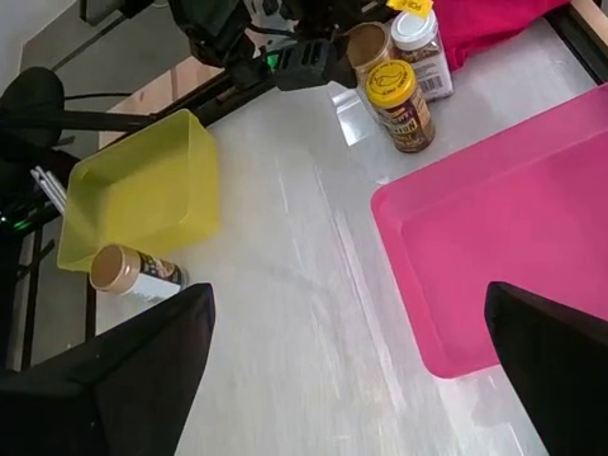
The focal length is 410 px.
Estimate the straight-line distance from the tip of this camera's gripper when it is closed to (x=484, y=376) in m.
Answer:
0.317

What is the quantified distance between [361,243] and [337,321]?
0.297ft

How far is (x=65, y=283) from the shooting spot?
6.732 feet

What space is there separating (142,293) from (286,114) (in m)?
0.311

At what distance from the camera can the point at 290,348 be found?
18.28 inches

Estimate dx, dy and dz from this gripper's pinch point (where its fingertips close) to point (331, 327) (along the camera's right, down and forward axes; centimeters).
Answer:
(1.7, 9.0, 34.1)

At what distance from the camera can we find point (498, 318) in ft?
0.326

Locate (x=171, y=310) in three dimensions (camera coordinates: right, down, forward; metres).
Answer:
(-0.027, 0.017, 0.086)

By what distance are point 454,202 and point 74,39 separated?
3.248 metres

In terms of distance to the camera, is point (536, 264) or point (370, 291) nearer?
point (536, 264)

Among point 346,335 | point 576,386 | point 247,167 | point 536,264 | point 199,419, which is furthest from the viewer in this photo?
point 247,167

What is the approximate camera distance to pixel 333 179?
0.517 metres

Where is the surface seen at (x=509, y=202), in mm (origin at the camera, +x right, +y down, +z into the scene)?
(205, -26, 403)

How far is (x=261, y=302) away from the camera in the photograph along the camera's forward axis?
1.655 ft

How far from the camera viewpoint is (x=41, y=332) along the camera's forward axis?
1995 millimetres

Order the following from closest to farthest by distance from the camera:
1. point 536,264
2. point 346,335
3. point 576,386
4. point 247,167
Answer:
point 576,386
point 536,264
point 346,335
point 247,167

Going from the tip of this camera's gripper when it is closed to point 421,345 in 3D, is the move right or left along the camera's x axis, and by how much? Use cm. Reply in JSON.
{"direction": "right", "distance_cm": 9.0}

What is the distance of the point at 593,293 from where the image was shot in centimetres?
34.4

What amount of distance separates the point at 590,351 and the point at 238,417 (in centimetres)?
45.8

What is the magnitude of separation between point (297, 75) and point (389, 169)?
181mm

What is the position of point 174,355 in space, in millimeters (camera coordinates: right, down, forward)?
(-26, 25, 83)

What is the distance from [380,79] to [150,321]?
37.2 centimetres

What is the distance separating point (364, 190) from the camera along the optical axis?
0.490 metres

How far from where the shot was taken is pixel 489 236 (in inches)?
15.79

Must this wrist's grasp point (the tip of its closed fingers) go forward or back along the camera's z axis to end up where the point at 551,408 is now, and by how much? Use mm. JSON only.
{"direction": "back", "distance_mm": 29}

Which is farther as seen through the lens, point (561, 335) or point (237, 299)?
point (237, 299)

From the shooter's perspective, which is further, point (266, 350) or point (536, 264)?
point (266, 350)
